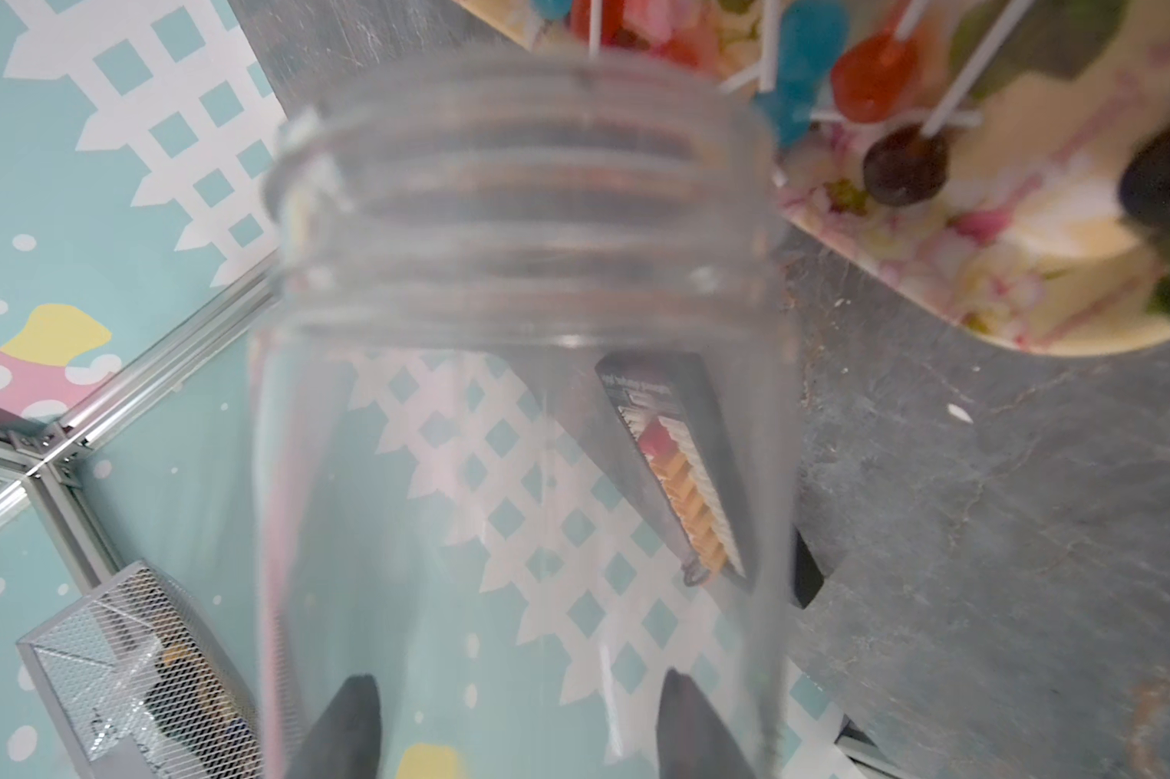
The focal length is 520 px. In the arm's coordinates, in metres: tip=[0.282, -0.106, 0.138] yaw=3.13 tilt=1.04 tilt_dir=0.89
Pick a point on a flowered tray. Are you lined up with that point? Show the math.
Flowered tray: pixel (1020, 255)
Spot straight below the gripper: (903, 264)
Offset right in the image ≈ 0.013 m
Offset up in the image ≈ 0.021 m
Image right, in the arm's axes = (cos(yaw), sin(yaw)) = (cos(3.13), sin(3.13)) = (-1.000, 0.012)
Image up, in the arm's axes = (-sin(yaw), cos(yaw)) = (-0.012, -1.000)
Move = offset right × image right + offset up × image up = 0.013 × (-1.000, 0.012) + 0.021 × (-0.012, -1.000) = (-0.013, -0.021) m
New position = tip + move = (0.282, -0.106) + (-0.013, -0.021) = (0.269, -0.127) m
Length of the move = √((-0.013)² + (-0.021)²) = 0.025 m
Lined up (within 0.02 m)? 0.025 ≥ 0.02, so no
